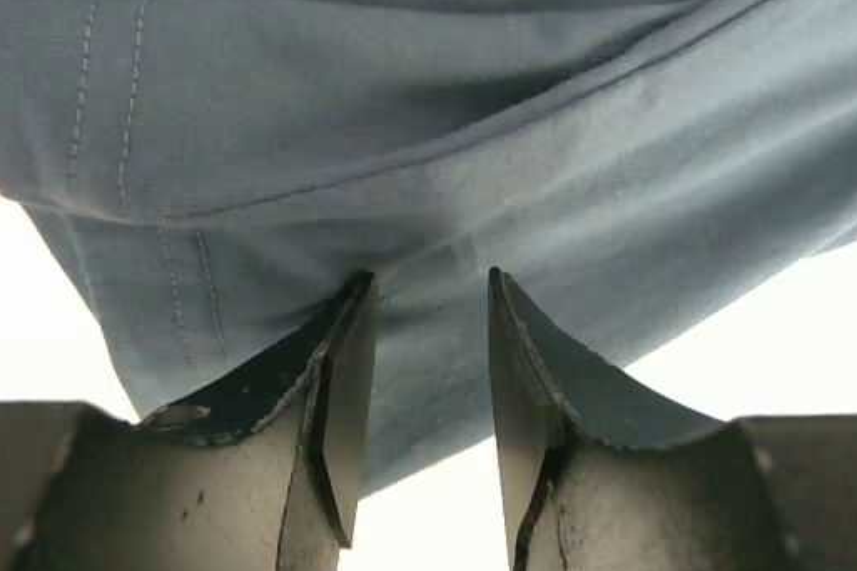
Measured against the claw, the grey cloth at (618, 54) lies right.
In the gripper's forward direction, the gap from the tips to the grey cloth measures 1.4 cm.
